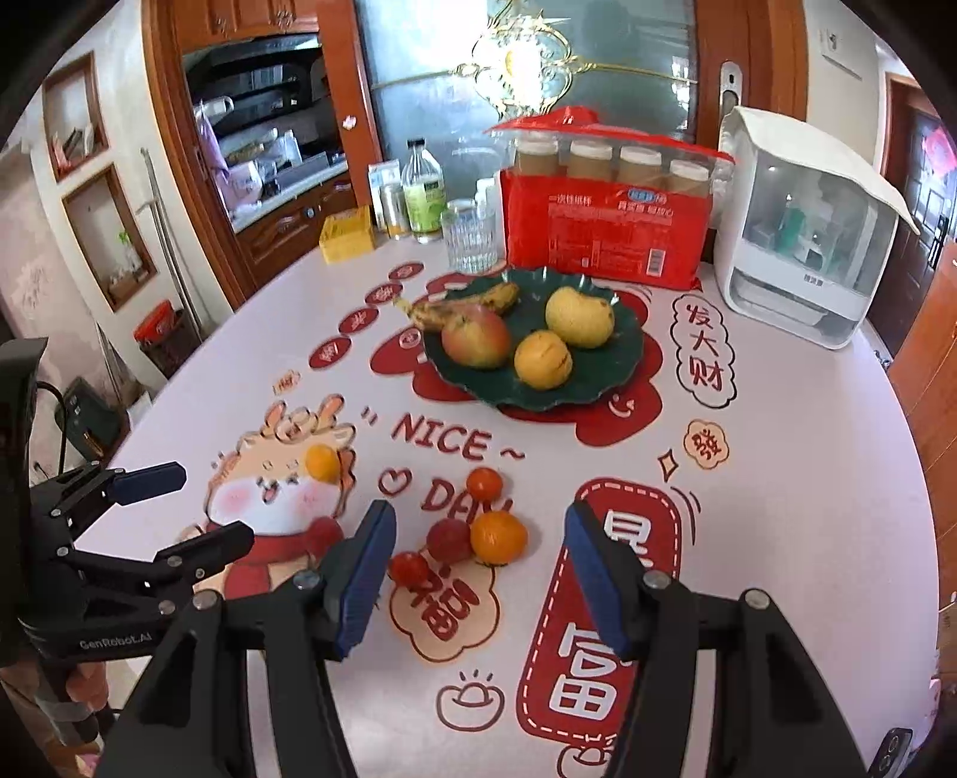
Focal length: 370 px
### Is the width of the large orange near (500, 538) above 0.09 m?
No

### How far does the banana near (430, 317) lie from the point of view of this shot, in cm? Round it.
38 cm

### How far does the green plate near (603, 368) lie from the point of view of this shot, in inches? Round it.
14 in

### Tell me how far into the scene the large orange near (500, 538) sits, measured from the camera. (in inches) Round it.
9 in

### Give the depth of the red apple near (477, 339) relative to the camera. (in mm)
331 mm

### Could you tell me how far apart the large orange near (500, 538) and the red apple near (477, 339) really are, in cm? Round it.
18 cm

